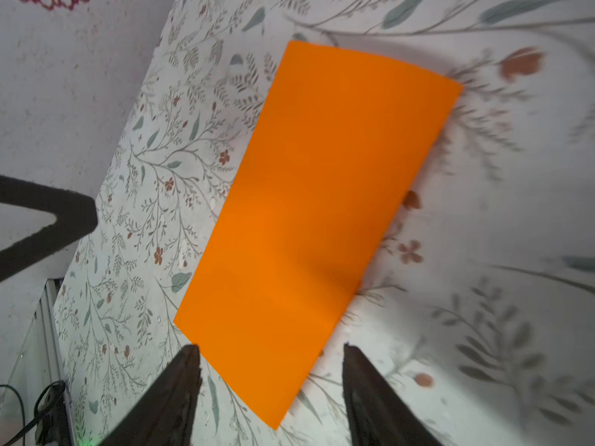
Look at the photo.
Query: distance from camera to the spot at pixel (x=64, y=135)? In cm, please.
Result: Approx. 38.0 cm.
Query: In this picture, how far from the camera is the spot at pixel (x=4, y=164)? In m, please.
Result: Approx. 0.342 m.
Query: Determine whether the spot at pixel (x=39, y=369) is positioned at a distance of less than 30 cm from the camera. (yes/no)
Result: No.
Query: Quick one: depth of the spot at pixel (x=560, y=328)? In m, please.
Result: Approx. 0.109 m.
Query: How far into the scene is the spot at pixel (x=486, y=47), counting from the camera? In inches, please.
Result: Approx. 5.4 in.
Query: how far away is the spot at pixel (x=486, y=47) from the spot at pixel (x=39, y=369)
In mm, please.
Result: Approx. 667 mm.
